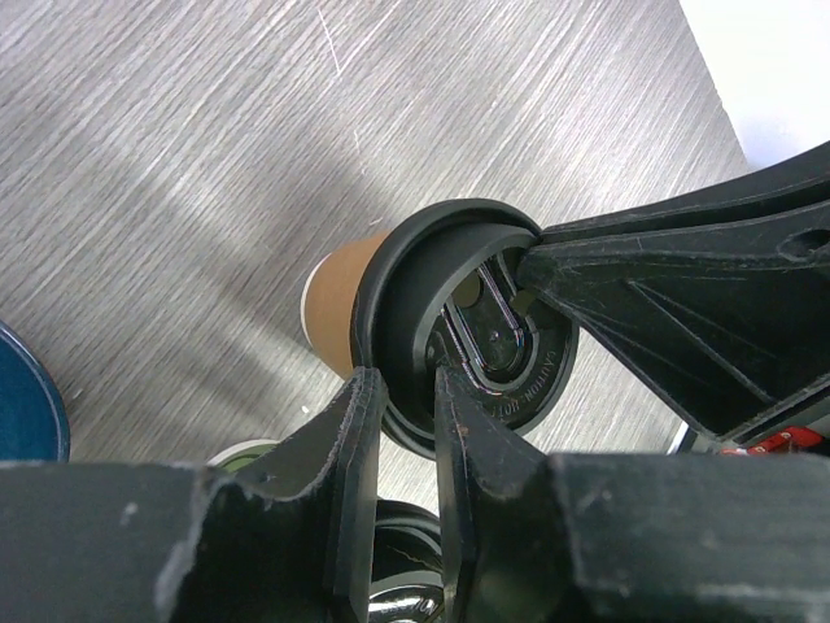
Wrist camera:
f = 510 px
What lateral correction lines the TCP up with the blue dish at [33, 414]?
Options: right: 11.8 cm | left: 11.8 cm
left: 11.8 cm
